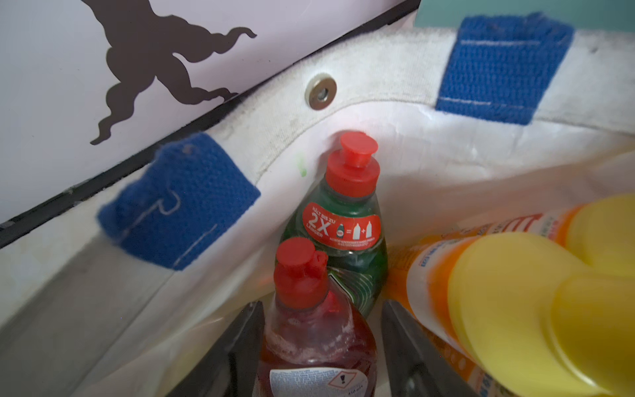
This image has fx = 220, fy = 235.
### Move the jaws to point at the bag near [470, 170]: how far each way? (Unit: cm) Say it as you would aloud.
right by nine centimetres / up by four centimetres

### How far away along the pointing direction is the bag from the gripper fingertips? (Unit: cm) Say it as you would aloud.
six centimetres

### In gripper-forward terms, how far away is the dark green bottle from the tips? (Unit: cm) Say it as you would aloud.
five centimetres

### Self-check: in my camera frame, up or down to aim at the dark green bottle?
up

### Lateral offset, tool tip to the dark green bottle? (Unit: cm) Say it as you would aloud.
right by one centimetre

